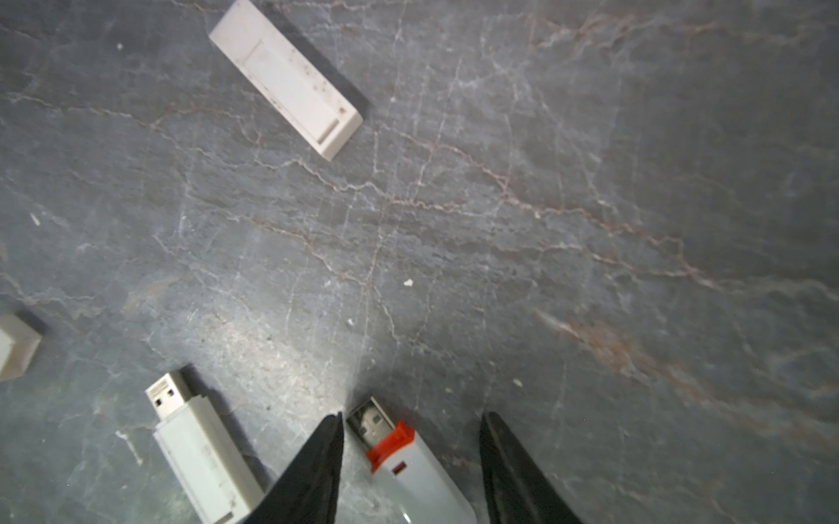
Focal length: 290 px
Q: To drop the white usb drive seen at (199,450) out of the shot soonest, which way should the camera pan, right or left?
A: right
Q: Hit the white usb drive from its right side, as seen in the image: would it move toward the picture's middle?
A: no
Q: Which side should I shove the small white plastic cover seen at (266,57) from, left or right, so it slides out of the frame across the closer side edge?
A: right
